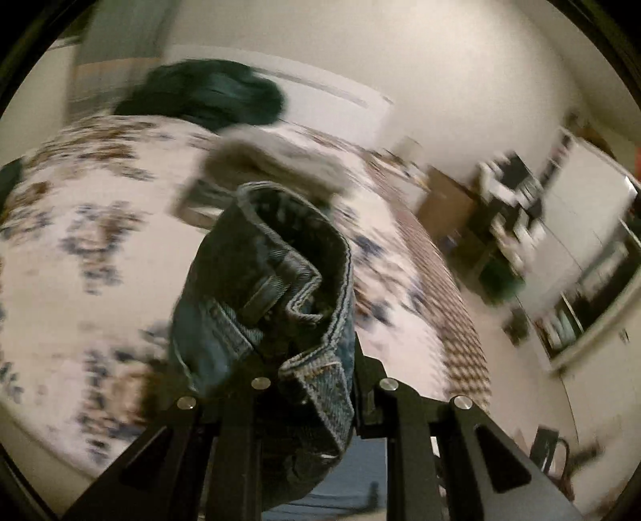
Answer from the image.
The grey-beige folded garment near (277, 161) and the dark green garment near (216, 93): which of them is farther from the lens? The dark green garment
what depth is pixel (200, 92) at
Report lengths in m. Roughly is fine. 0.76 m
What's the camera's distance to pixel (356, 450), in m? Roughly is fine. 0.24 m
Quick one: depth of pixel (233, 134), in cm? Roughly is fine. 37 cm
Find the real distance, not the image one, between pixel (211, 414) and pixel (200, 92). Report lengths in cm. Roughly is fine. 118 cm
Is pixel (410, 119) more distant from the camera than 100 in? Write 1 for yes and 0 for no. 0
